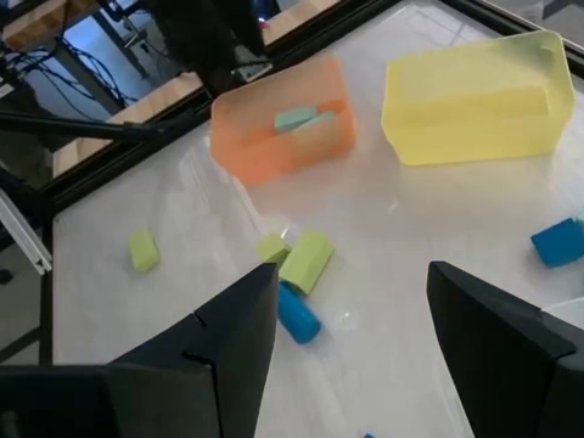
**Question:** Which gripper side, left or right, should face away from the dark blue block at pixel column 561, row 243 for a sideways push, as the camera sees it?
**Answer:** left

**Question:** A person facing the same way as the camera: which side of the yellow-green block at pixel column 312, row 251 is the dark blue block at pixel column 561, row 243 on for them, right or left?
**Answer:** right

